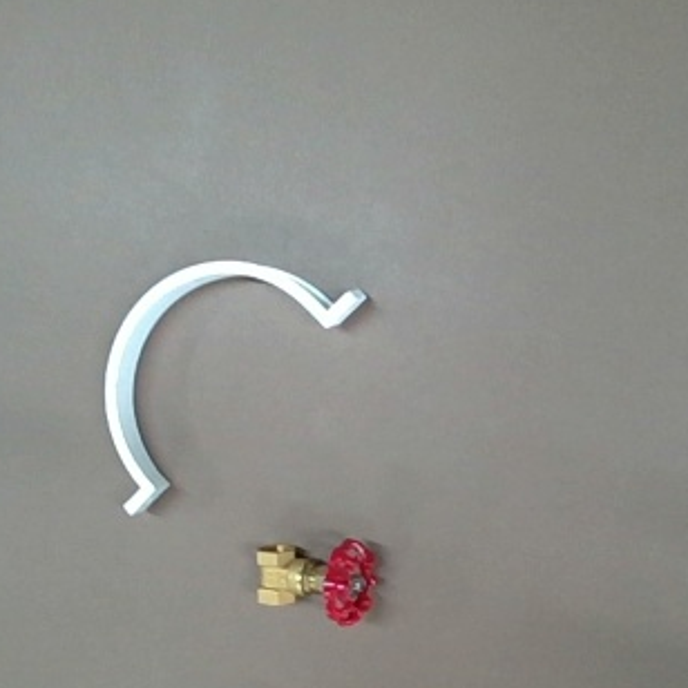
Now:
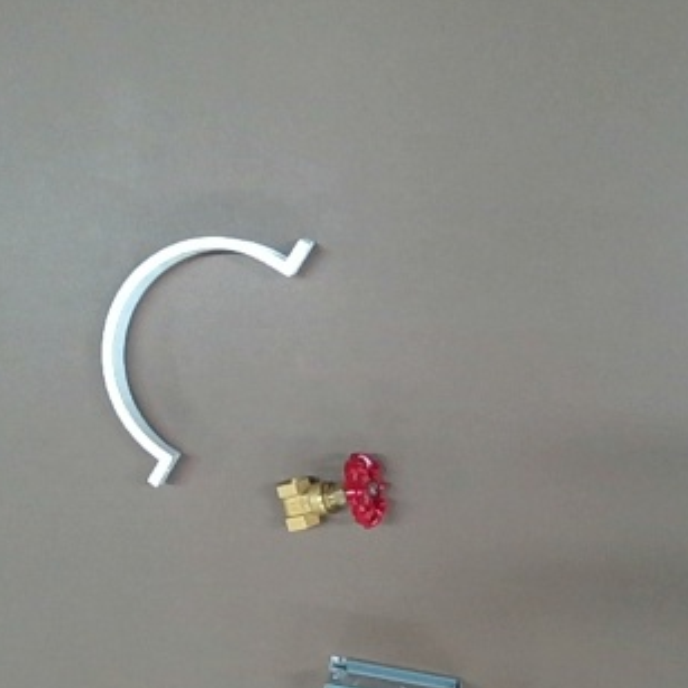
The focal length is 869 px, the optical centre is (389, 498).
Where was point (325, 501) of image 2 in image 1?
[303, 582]
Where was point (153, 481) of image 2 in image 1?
[129, 508]
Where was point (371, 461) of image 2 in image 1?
[366, 552]
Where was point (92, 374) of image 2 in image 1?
[97, 376]
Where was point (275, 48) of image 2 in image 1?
[379, 72]
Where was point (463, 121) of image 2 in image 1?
[568, 203]
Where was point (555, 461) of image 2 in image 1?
[573, 607]
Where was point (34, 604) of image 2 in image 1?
out of view
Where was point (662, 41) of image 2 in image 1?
out of view
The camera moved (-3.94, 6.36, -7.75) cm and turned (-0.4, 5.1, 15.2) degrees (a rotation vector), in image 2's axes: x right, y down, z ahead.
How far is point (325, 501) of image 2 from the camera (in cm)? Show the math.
Match in image 1: (303, 582)
Lens distortion: small
With the camera's turn undone = (303, 582) rotated by (0.4, -5.1, -15.2) degrees = (250, 607)
Disparity in y = 607 - 501 = 106 px
Pixels from centre = 607 - 498 = 109 px
Depth = (focal length * move down - pixels from centre * move ahead) / disparity = (869 * 6.36 - 109 * (-7.75)) / 106 = (5526.84 - (-844.75)) / 106 = 6371.59 / 106 = 60.1 cm
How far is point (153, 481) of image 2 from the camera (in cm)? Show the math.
Match in image 1: (129, 508)
Lens distortion: small
With the camera's turn undone = (129, 508) rotated by (0.4, -5.1, -15.2) degrees = (55, 583)
Disparity in y = 583 - 481 = 102 px
Pixels from centre = 583 - 498 = 85 px
Depth = (focal length * move down - pixels from centre * move ahead) / disparity = (869 * 6.36 - 85 * (-7.75)) / 102 = (5526.84 - (-658.75)) / 102 = 6185.59 / 102 = 60.6 cm
